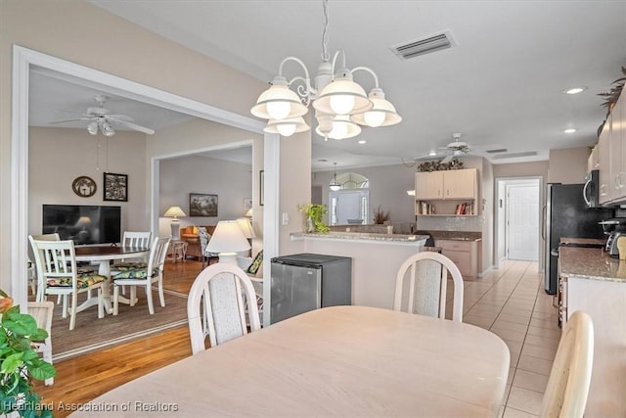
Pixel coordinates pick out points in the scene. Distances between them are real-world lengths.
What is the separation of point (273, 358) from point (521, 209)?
9.79 meters

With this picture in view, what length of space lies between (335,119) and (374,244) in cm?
189

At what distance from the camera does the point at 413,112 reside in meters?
4.28

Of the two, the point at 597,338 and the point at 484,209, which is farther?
the point at 484,209

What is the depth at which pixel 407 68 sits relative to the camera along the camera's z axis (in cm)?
299

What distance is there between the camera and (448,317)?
13.5 ft

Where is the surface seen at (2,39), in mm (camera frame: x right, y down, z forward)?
(-1578, -860, 1789)

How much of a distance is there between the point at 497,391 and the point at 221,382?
32.1 inches

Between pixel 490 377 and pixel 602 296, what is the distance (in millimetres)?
1376

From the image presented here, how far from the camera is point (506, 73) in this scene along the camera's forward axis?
10.1ft

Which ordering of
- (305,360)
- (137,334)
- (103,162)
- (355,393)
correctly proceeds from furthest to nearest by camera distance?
(103,162)
(137,334)
(305,360)
(355,393)

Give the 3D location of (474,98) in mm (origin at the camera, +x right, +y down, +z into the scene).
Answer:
(1723, -1177, 3748)

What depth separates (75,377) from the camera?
2586 millimetres

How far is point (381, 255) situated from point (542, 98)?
94.9 inches

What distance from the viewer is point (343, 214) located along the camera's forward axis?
10422mm

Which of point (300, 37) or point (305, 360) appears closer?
point (305, 360)

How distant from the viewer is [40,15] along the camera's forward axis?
6.31 feet

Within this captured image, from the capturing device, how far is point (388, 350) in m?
1.31

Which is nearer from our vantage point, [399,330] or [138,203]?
[399,330]

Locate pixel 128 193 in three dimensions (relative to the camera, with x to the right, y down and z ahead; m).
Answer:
(-3.41, -0.29, 6.52)

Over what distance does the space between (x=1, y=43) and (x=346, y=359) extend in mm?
2247

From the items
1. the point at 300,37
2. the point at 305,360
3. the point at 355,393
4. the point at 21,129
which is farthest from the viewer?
the point at 300,37

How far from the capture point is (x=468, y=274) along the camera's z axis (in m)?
6.62
